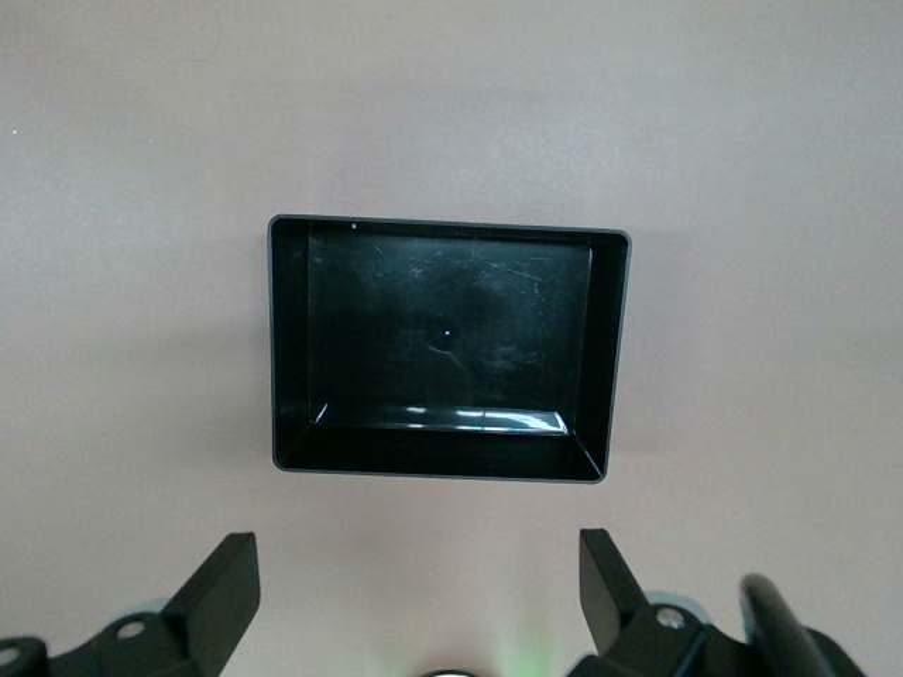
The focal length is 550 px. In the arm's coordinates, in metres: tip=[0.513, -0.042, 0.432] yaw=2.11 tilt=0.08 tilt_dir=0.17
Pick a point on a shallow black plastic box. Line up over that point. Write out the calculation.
Shallow black plastic box: at (443, 349)
Going straight down, the gripper lands at: (452, 320)
Error right in the image ≈ -0.010 m
Error up in the image ≈ -0.032 m
Image right, in the arm's axes = (cos(yaw), sin(yaw)) = (cos(2.11), sin(2.11)) = (-0.513, 0.858)
Image up, in the arm's axes = (-sin(yaw), cos(yaw)) = (-0.858, -0.513)
Move = error right × image right + error up × image up = -0.010 × (-0.513, 0.858) + (-0.032) × (-0.858, -0.513) = (0.033, 0.008) m
Goal = tip + move = (0.513, -0.042) + (0.033, 0.008) = (0.546, -0.034) m
Distance to move = √(0.033² + 0.008²) = 0.034 m
Lined up already (within 0.02 m)? 0.034 ≥ 0.02, so no
